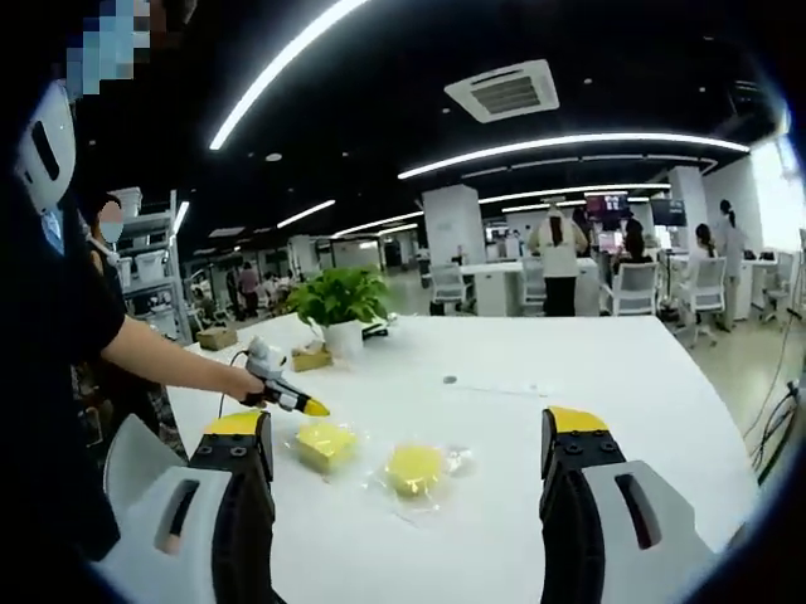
1. Which is smaller in the real world: the yellow silicone cube at (325, 443) or the plant?
Options: the yellow silicone cube | the plant
the yellow silicone cube
2. Would getting the plant to the round yellow silicone block at (416, 464) involve moving it closer to the camera or farther from the camera?
Options: farther | closer
closer
3. The plant is the goal; which way does the yellow silicone cube at (325, 443) move relative to the camera: farther or closer?
Options: closer | farther
farther
4. To head to the yellow silicone cube at (325, 443), should the plant move down or up in the image?
Options: up | down
down
5. In this photo, would you say the round yellow silicone block at (416, 464) is down or up from the plant?
Options: down | up
down
